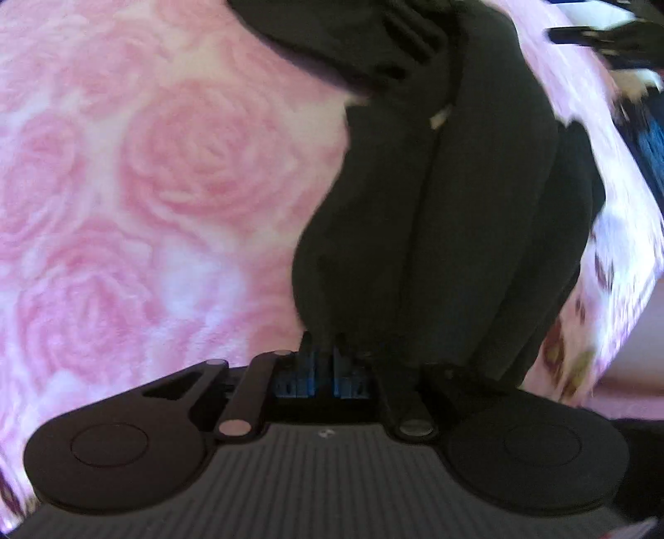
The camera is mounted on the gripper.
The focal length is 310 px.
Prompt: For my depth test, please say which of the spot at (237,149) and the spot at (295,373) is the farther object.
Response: It's the spot at (237,149).

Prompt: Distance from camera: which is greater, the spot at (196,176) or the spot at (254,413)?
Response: The spot at (196,176) lies farther out.

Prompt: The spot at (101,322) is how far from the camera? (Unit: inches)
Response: 6.4 in or so.

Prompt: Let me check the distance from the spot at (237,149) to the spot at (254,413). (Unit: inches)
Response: Estimated: 7.3 in.

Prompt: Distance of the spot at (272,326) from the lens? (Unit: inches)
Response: Roughly 7.6 in.

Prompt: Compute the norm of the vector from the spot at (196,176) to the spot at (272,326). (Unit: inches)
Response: Close to 4.5 in.

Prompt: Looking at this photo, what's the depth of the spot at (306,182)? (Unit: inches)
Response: It's roughly 8.2 in from the lens.

